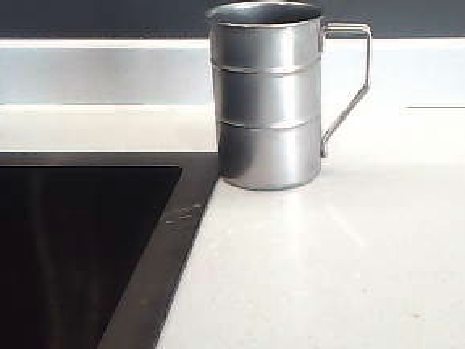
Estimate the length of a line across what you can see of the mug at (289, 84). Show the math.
True span ≈ 12.3 cm
Edges: (289, 2), (289, 186)
Span in the image = 186 - 2 = 184 px
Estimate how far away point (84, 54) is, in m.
0.60
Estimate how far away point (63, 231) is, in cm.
48.6
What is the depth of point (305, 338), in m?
0.32
